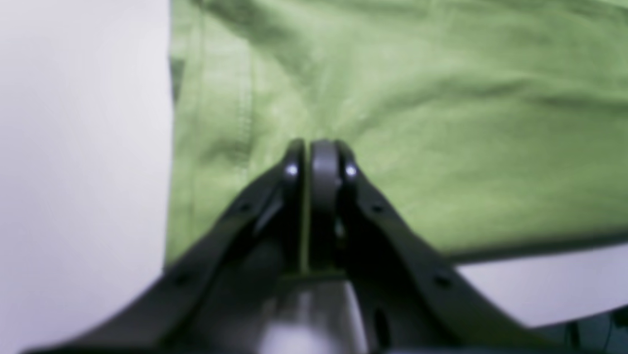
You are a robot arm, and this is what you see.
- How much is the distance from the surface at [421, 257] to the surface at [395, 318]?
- Close to 1.5 cm.
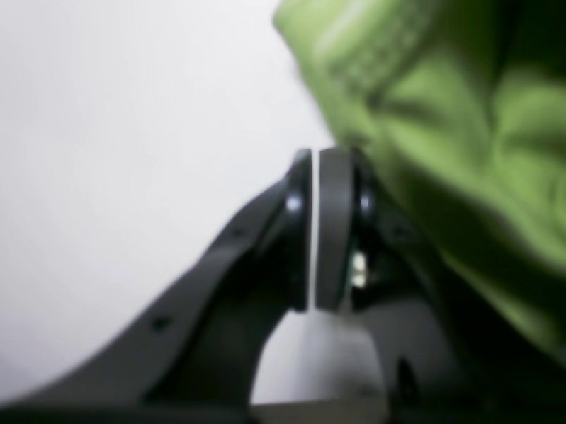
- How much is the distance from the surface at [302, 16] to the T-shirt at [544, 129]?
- Close to 8.3 cm.
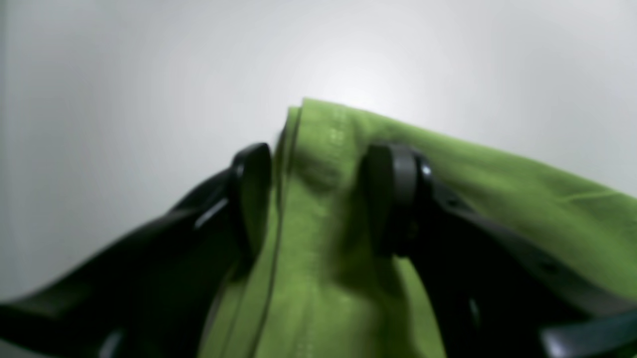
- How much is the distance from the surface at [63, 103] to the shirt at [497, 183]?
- Close to 21.7 cm.
